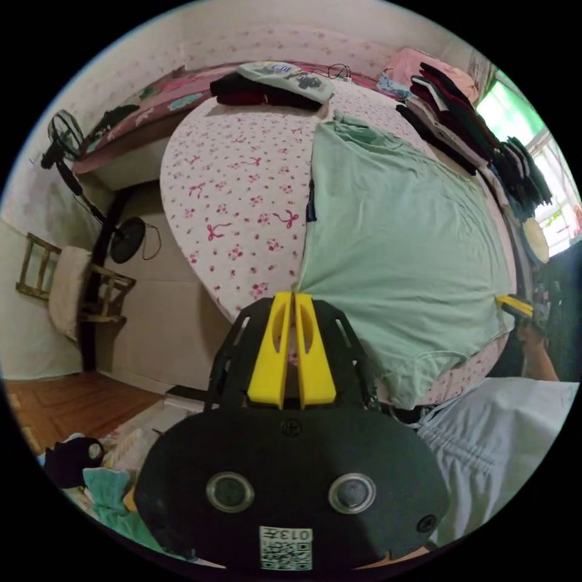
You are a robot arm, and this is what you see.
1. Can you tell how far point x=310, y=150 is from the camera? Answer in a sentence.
Point x=310, y=150 has a depth from the camera of 24.8 centimeters.
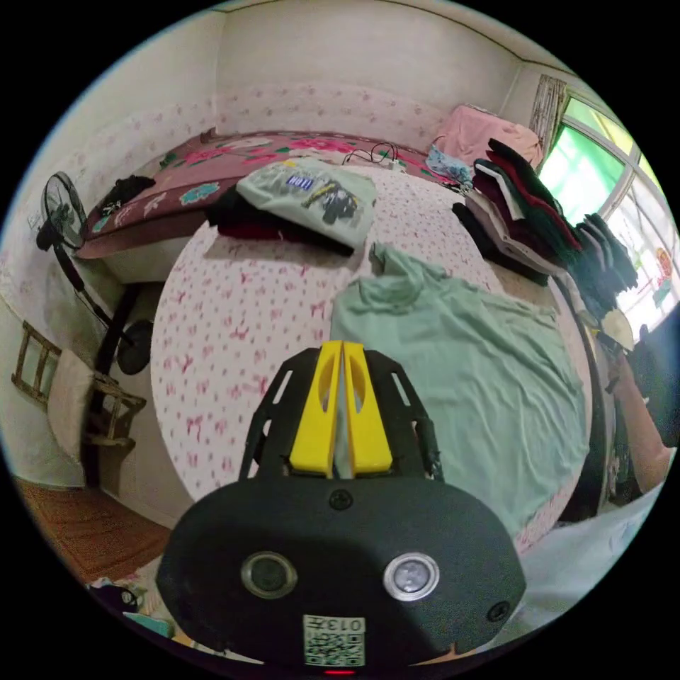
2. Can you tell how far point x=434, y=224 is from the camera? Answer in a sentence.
Point x=434, y=224 has a depth from the camera of 48.9 centimeters.
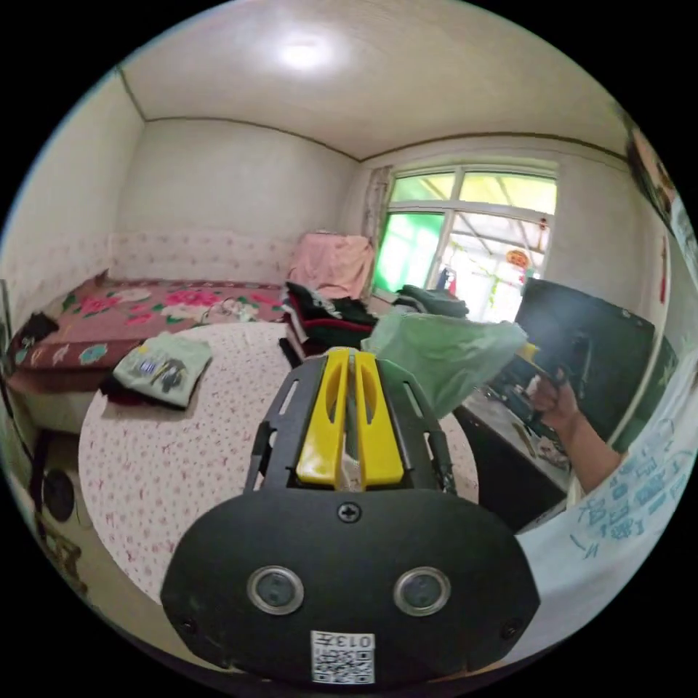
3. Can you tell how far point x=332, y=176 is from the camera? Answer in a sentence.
Point x=332, y=176 has a depth from the camera of 237.4 centimeters.
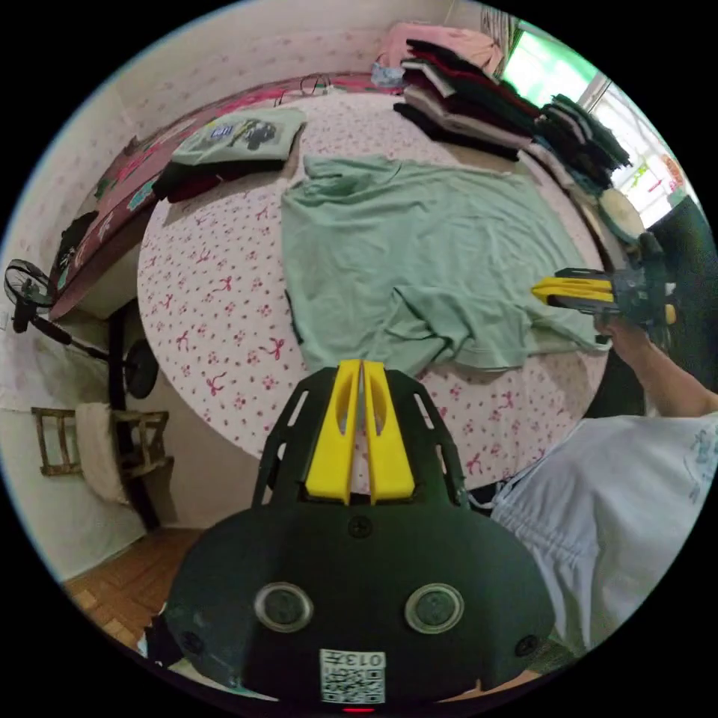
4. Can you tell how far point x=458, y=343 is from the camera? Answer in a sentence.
Point x=458, y=343 has a depth from the camera of 26.7 centimeters.
